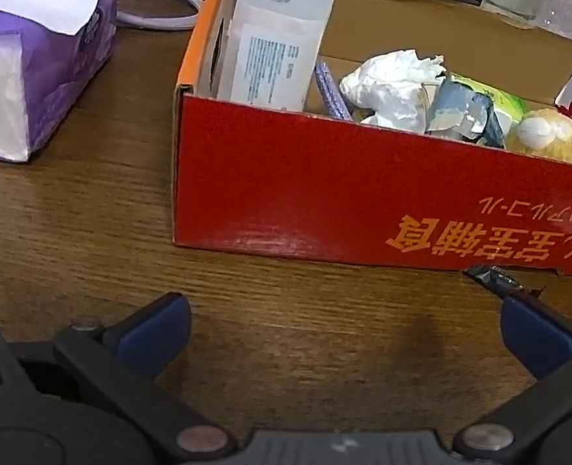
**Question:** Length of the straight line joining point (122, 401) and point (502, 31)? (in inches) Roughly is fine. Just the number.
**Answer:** 15

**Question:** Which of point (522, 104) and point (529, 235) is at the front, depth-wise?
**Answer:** point (529, 235)

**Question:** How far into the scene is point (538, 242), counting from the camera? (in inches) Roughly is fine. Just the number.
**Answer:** 8

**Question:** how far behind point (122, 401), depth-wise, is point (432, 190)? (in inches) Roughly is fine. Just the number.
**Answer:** 4

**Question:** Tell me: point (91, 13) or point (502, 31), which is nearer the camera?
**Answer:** point (91, 13)

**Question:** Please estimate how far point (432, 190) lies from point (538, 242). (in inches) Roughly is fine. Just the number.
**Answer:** 3

